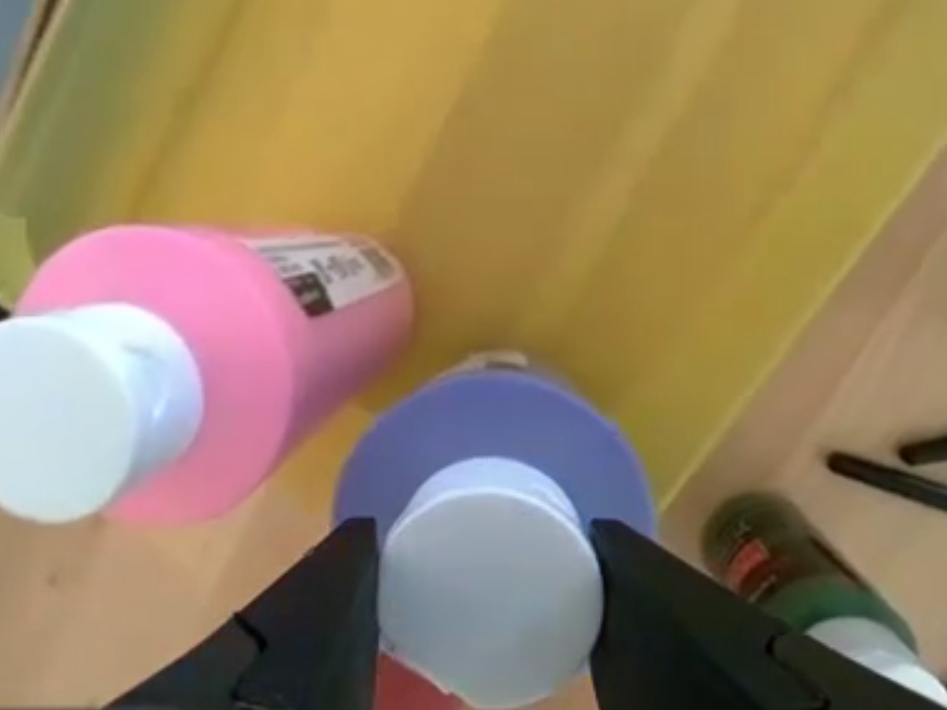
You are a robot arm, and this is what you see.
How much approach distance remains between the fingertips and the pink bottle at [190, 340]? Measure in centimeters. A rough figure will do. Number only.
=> 2
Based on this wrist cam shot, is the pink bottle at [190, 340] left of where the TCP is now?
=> Yes.
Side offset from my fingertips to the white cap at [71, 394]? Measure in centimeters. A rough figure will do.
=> 5 left
